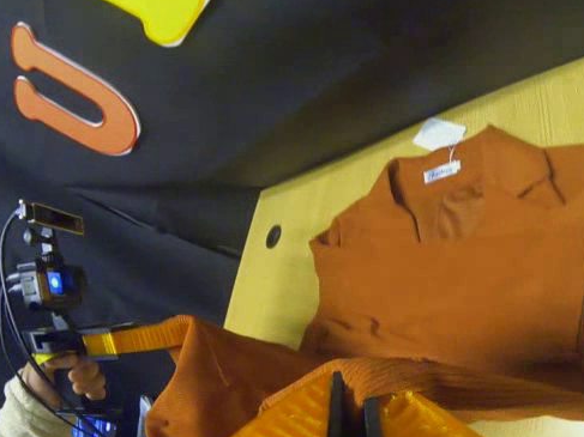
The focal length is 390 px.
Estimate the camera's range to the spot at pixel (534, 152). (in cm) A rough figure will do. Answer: It's 32 cm away.
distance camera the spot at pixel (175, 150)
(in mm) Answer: Depth: 645 mm.
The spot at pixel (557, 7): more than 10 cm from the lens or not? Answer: yes
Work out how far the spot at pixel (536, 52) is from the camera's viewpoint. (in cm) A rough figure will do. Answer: It's roughly 34 cm from the lens.
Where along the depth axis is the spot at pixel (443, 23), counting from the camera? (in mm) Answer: About 342 mm.
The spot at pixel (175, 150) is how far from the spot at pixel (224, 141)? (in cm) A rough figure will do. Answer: Just about 9 cm.
